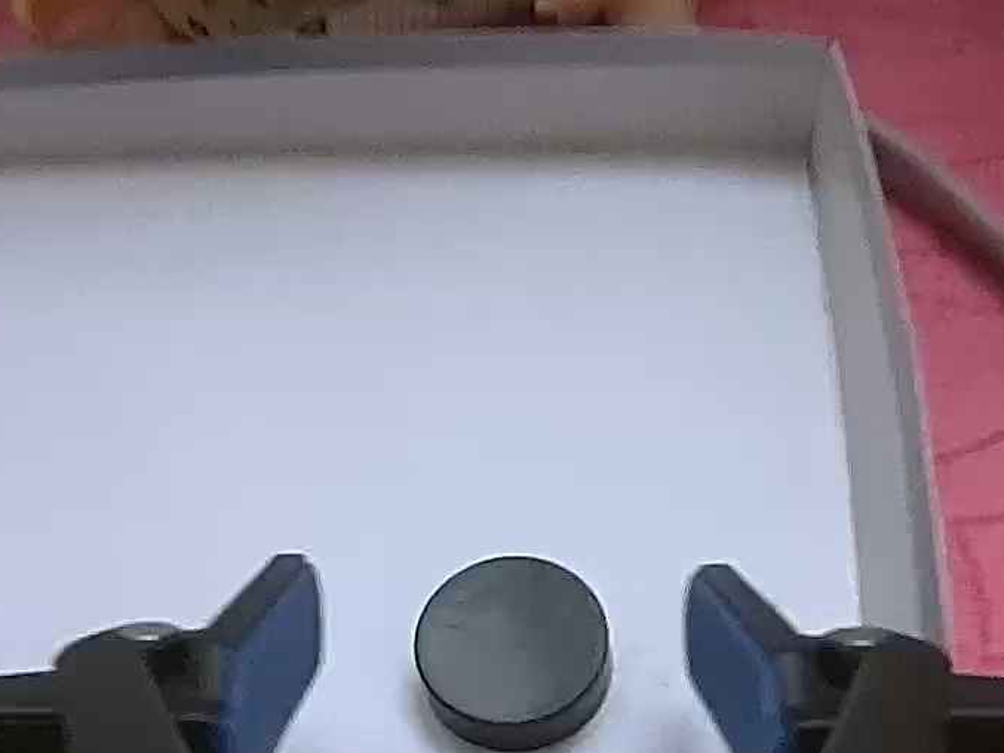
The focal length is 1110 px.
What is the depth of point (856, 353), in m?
0.215
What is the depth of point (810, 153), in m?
0.267
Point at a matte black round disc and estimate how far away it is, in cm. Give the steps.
Pixel: (513, 648)
Edge pixels: (413, 655), (613, 655)
Size in the image = 613 − 413 = 200 px
Actual size ≈ 3.4 cm
Depth = focal length × actual size / size in the image = 1110 × 3.4 / 200 = 18.9 cm
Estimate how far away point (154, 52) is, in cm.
28.1
